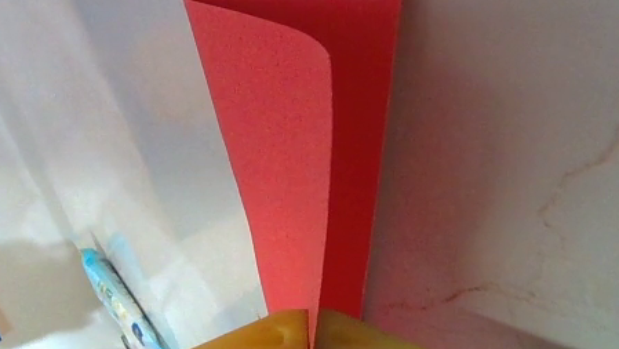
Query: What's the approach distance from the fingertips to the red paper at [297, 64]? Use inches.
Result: 1.0 in
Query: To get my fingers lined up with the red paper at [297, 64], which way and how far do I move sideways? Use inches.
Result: left: 0.1 in
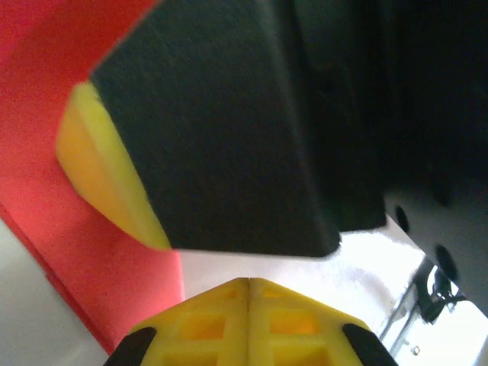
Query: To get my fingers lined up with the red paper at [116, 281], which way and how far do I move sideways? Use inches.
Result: left: 1.7 in
